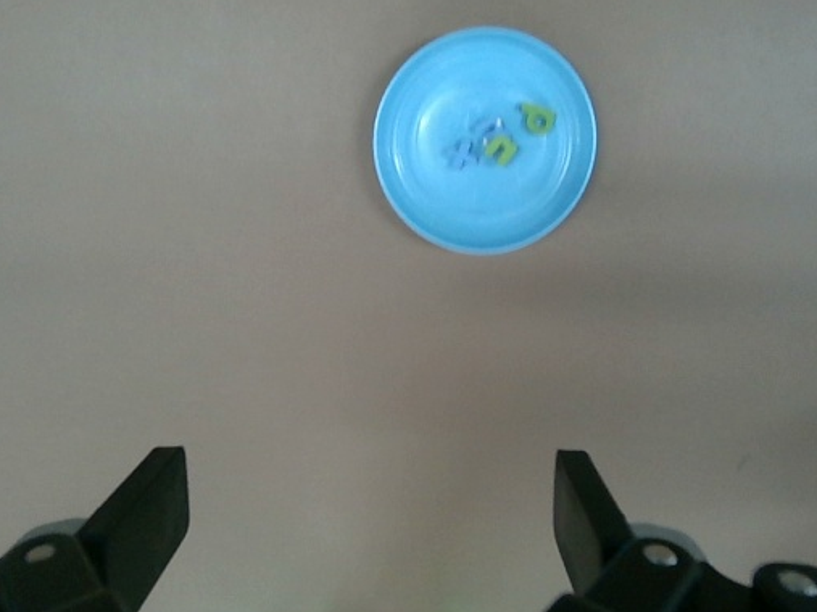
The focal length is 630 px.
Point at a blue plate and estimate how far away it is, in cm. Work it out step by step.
Position in the image: (485, 139)
Edges: (485, 28), (485, 253)
Size in the image = 253 − 28 = 225 px
Real size ≈ 20.1 cm
Distance = focal length × real size / size in the image = 630 × 20.1 / 225 = 56.3 cm
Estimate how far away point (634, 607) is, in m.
0.09
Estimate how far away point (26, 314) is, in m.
0.62
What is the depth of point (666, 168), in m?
0.59
